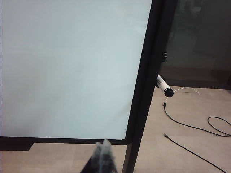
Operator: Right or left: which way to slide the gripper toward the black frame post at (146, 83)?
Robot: right
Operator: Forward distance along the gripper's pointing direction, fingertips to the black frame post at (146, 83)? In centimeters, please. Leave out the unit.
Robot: 20.9
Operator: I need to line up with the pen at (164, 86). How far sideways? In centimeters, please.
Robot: right by 8.7
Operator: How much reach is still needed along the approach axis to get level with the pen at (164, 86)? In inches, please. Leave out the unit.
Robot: 7.2
